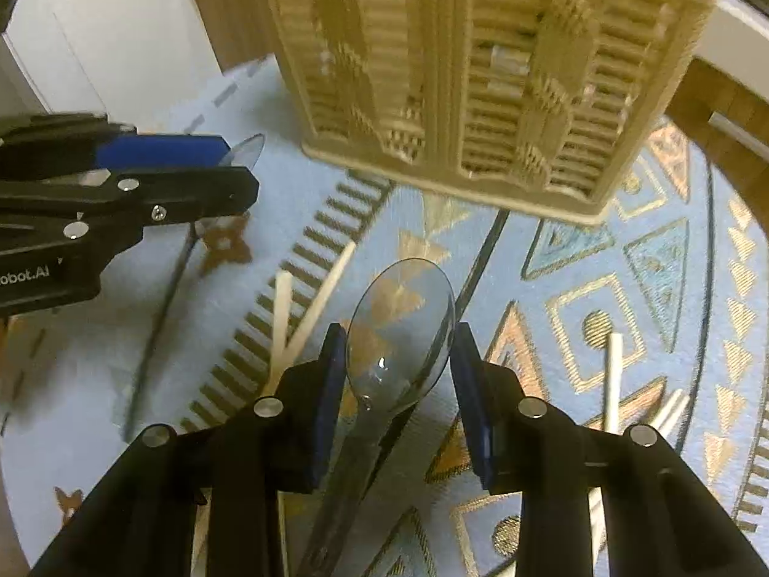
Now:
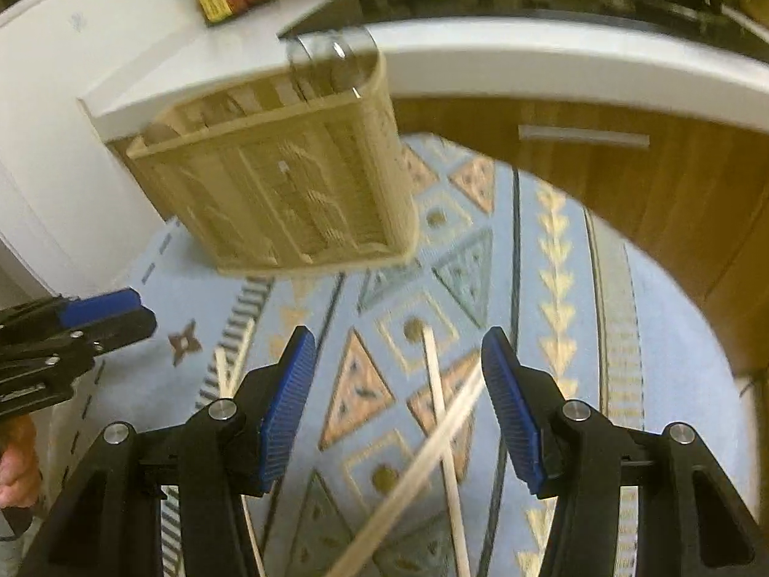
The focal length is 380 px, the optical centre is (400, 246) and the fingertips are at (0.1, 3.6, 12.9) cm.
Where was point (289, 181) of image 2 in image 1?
[526, 49]
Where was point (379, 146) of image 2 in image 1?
[683, 60]
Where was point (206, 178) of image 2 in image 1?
out of view
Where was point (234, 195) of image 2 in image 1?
[405, 40]
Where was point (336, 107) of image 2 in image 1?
out of view
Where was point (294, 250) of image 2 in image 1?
[453, 156]
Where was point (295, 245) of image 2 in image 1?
[460, 150]
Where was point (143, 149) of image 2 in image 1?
out of view
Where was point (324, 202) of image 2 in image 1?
[559, 103]
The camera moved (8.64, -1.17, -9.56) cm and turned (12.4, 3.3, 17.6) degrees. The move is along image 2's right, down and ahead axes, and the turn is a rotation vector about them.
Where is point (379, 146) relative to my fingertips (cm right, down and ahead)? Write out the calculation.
Match in image 1: (683, 60)
Lens distortion: too large to triangulate
Depth by eye ≈ 20.9 cm
Right of the camera = (x - centre x) × depth / focal length = (379 - 400) × 20.9 / 380 = -1.2 cm
Down from the camera = (y - centre y) × depth / focal length = (146 - 246) × 20.9 / 380 = -5.5 cm
From the fingertips = (right, down, depth) - fingertips = (-1.2, -5.5, 20.9) - (0.1, 3.6, 12.9) = (-1.3, -9.1, 8.0) cm
Would the fingertips close on that exact spot? no
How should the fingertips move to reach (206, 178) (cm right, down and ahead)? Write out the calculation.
Match in image 1: out of view, so can't triangulate
Depth by eye ≈ 22.3 cm
Right of the camera ≈ -12.8 cm
Down from the camera ≈ -4.5 cm
From the fingertips = (right, down, depth) - fingertips = (-12.8, -4.5, 22.3) - (0.1, 3.6, 12.9) = (-12.9, -8.1, 9.4) cm
Would the fingertips close on that exact spot? no
